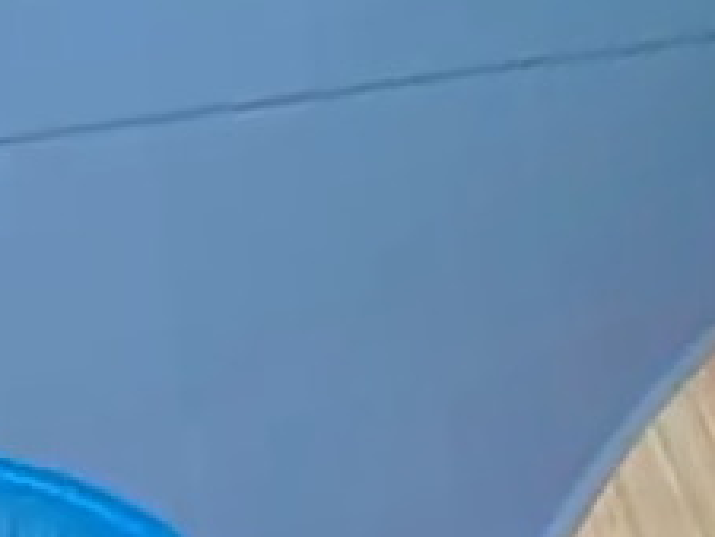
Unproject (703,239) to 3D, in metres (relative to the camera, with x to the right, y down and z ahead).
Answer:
(0.222, -0.018, 1.217)

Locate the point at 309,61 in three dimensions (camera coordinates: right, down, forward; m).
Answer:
(-0.023, -0.102, 0.944)

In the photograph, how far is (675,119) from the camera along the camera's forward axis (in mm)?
1156

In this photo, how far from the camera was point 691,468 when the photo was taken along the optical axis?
1.524ft

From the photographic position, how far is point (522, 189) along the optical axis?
3.675 ft

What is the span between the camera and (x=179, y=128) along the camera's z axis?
0.963 meters

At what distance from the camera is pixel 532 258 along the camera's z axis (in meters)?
1.146

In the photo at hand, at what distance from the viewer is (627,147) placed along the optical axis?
1147 millimetres

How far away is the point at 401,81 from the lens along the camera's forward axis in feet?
3.289

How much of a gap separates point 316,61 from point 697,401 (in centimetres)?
49.7

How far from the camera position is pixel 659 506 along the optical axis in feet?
1.498

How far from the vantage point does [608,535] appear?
1.479 feet

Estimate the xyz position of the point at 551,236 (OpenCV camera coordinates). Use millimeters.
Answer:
(117, -19, 1149)
